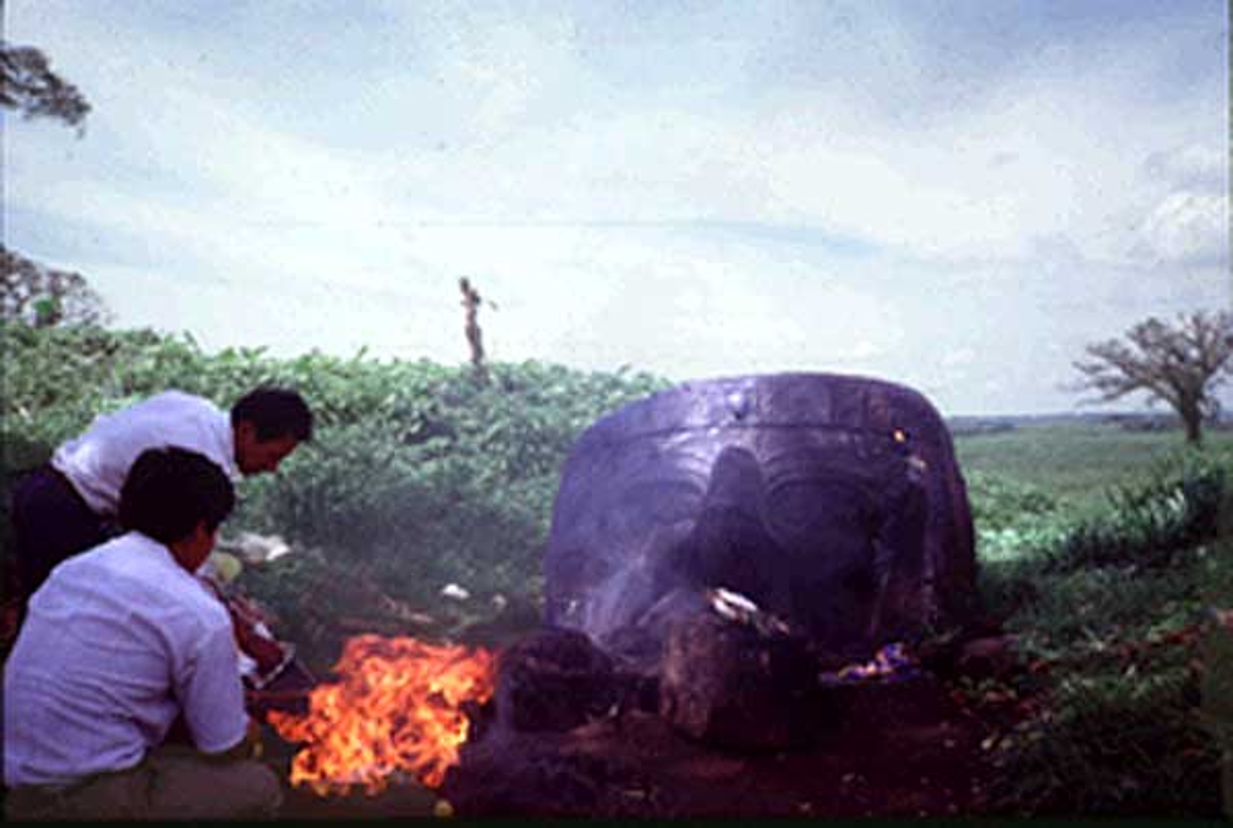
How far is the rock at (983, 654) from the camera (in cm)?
423.0
